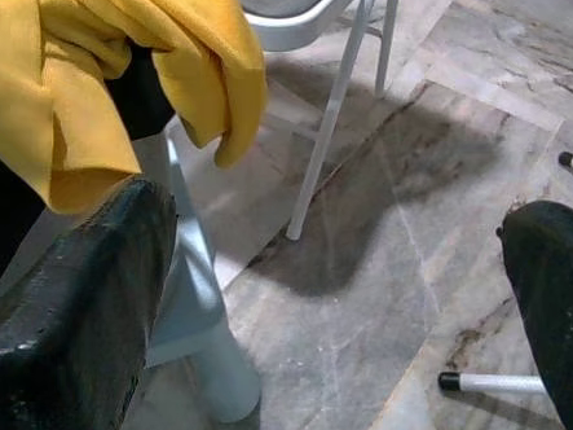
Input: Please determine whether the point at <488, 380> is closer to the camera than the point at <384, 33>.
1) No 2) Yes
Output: 2)
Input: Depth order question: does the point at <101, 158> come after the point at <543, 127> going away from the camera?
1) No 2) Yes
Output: 1)
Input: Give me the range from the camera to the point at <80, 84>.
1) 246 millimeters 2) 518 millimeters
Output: 1)
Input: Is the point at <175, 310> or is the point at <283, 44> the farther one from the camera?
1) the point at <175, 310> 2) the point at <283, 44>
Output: 2)
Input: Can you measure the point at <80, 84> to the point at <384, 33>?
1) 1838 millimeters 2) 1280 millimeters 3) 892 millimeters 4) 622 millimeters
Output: 3)
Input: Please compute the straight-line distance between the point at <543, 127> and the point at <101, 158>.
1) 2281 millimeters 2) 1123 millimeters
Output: 2)
